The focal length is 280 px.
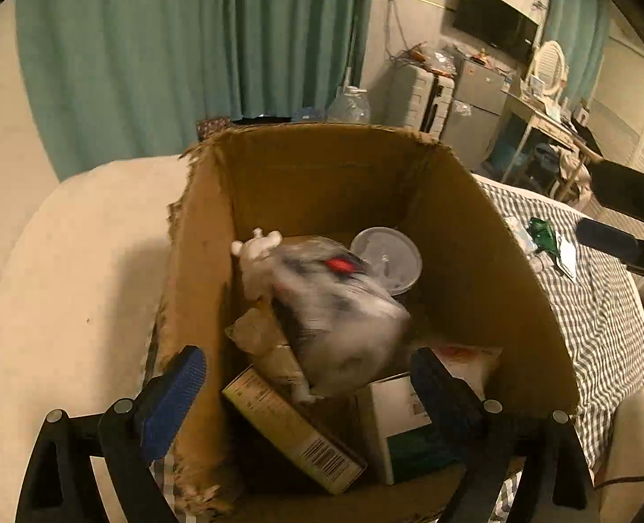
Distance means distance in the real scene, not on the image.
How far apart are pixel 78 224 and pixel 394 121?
1788 millimetres

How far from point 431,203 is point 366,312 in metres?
0.146

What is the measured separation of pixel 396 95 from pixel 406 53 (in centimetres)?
34.0

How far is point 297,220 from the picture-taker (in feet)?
1.010

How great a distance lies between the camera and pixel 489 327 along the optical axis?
175mm

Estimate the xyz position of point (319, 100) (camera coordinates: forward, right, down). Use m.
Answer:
(1.739, -0.002, -1.166)

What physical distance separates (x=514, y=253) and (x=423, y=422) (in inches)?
5.05

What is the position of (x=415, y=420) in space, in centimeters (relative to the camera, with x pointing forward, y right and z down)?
(14.3, 6.0, 9.8)

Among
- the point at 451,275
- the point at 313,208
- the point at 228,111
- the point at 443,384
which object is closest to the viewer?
the point at 443,384

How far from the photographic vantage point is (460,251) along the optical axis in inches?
8.36

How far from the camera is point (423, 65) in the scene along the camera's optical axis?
1.234 metres

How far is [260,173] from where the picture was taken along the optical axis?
0.253 meters

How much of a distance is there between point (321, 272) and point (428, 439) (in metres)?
0.133

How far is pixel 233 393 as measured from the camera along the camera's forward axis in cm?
15.3

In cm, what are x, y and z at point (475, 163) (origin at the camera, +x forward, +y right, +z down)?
(169.1, 112.7, -71.9)

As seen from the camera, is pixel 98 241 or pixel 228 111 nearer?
pixel 98 241

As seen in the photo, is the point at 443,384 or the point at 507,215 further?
the point at 507,215

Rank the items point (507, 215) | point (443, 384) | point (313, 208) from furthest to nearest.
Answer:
point (507, 215)
point (313, 208)
point (443, 384)

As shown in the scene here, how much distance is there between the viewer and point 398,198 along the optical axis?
0.288m

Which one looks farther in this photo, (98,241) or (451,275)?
(98,241)

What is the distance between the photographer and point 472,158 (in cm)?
165.2

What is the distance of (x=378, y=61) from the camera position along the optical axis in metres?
1.474

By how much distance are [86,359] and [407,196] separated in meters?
0.413
